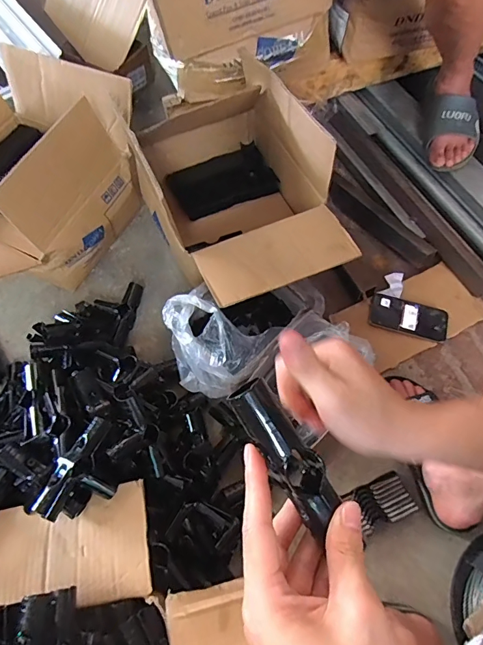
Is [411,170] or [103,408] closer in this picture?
[103,408]

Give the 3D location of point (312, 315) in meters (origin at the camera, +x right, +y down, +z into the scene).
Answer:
(0.120, -0.013, 0.696)

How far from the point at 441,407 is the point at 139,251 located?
2.439ft

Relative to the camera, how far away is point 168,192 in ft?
3.057

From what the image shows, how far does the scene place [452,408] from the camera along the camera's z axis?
12.45 inches

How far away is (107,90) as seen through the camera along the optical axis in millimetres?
791

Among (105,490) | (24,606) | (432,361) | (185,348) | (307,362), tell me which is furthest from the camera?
(432,361)

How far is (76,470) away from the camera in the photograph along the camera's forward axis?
520 millimetres

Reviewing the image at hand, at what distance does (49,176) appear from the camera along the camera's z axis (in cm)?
75.1

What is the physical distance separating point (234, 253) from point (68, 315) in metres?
0.350

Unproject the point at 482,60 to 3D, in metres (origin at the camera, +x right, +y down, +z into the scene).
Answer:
(0.614, -0.667, 1.042)

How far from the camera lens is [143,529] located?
53.7 cm

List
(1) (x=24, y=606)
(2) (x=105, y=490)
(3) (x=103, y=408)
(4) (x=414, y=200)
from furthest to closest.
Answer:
(4) (x=414, y=200)
(3) (x=103, y=408)
(2) (x=105, y=490)
(1) (x=24, y=606)

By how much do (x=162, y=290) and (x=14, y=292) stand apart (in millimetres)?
324

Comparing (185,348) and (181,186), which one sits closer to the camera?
(185,348)

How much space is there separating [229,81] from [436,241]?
1.796 feet

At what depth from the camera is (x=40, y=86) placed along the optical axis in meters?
0.854

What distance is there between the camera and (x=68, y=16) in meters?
1.105

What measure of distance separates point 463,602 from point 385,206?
73.4 centimetres

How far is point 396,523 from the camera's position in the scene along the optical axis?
633mm

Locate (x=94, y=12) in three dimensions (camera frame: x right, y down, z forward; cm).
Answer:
(-38.5, -81.1, 107.4)

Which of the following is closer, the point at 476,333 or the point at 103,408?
the point at 103,408

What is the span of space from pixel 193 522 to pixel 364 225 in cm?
67.9
